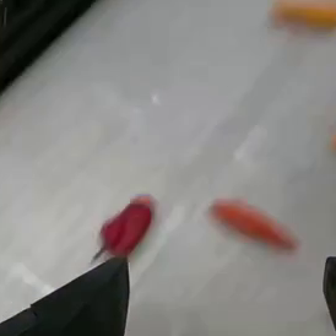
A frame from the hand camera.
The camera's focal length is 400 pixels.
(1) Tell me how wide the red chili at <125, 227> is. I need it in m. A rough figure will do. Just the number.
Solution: 0.02
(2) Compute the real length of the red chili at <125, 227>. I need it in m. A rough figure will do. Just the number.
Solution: 0.05
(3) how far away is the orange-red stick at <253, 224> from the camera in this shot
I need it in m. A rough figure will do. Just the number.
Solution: 0.25
